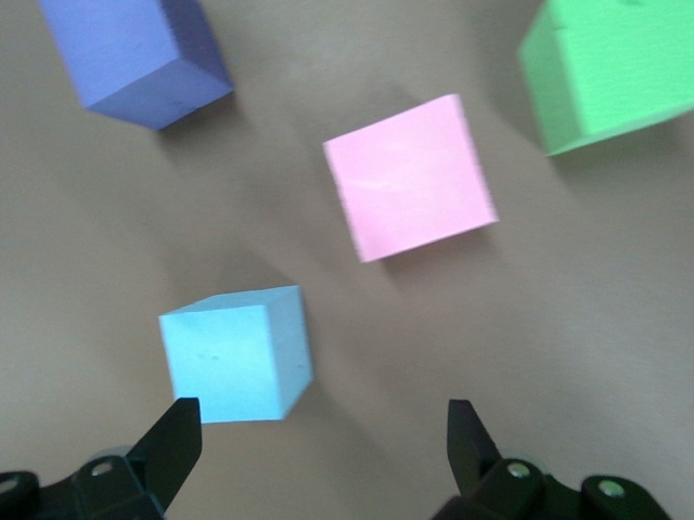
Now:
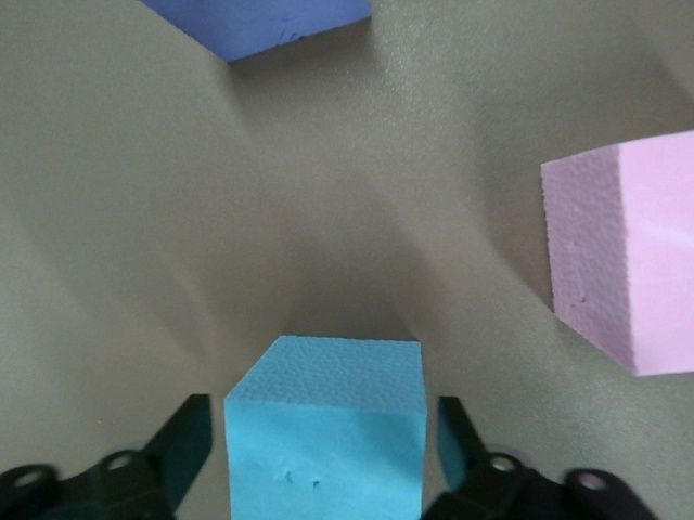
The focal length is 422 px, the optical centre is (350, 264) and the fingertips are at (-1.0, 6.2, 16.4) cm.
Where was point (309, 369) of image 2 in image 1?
[217, 302]
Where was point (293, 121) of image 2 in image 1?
[201, 159]
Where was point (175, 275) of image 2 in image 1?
[147, 266]
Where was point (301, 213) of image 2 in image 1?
[216, 214]
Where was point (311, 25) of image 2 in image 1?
[199, 102]
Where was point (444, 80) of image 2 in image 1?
[281, 119]
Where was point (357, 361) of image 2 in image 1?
[246, 294]
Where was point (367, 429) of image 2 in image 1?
[235, 319]
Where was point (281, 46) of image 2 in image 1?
[187, 115]
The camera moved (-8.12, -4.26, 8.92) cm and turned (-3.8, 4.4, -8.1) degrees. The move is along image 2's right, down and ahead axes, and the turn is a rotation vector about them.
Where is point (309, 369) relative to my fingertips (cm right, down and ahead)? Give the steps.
In image 1: (217, 302)
Lens distortion: small
Without the rotation = (217, 302) rotated by (3.8, -4.4, 8.1) degrees = (179, 253)
Parallax in x = 179 - 309 = -130 px
Pixels from centre = 179 - 350 = -171 px
Depth = (focal length · move right - pixels from centre · move ahead) / parallax = (422 · (-8.12) - (-171) · 8.92) / (-130) = (-3426.64 - (-1525.32)) / (-130) = -1901.32 / (-130) = 14.6 cm
Right of the camera = (x - centre x) · depth / focal length = (309 - 350) · 14.6 / 422 = -1.4 cm
Down from the camera = (y - centre y) · depth / focal length = (369 - 264) · 14.6 / 422 = 3.6 cm
Offset = (right, down, depth) - fingertips = (-1.4, 3.6, 14.6) - (-1.0, 6.2, 16.4) = (-0.4, -2.6, -1.8) cm
Would closing now pinch that exact spot? no
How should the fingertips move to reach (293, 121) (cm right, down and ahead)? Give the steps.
In image 1: (201, 159)
Lens distortion: small
Without the rotation = (201, 159) rotated by (3.8, -4.4, 8.1) degrees = (179, 102)
Parallax in x = 179 - 293 = -114 px
Pixels from centre = 179 - 350 = -171 px
Depth = (focal length · move right - pixels from centre · move ahead) / parallax = (422 · (-8.12) - (-171) · 8.92) / (-114) = (-3426.64 - (-1525.32)) / (-114) = -1901.32 / (-114) = 16.7 cm
Right of the camera = (x - centre x) · depth / focal length = (293 - 350) · 16.7 / 422 = -2.3 cm
Down from the camera = (y - centre y) · depth / focal length = (121 - 264) · 16.7 / 422 = -5.7 cm
Offset = (right, down, depth) - fingertips = (-2.3, -5.7, 16.7) - (-1.0, 6.2, 16.4) = (-1.3, -11.9, 0.3) cm
Would closing now pinch that exact spot? no
